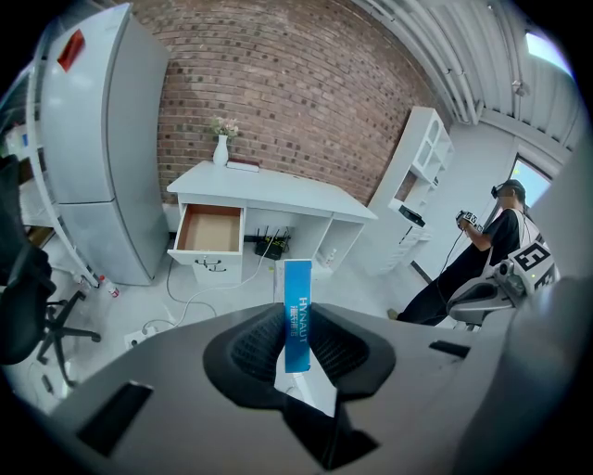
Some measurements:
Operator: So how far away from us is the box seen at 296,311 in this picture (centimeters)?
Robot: 10.3 cm
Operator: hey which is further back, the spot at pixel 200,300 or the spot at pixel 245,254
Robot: the spot at pixel 245,254
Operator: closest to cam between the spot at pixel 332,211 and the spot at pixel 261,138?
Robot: the spot at pixel 332,211
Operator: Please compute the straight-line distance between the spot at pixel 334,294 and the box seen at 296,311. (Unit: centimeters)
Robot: 132.9 cm
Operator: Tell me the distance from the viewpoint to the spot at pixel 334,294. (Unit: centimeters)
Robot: 127.5 cm
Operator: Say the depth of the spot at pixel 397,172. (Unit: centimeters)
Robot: 132.9 cm
